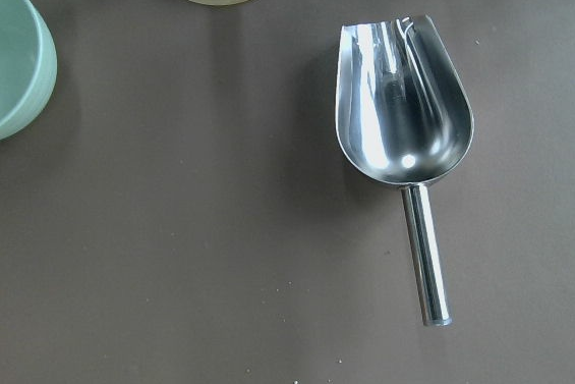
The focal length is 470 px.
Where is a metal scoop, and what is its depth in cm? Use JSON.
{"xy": [403, 115], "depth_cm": 35.6}
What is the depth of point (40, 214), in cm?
38.1
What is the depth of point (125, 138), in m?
0.386
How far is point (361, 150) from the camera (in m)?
0.344
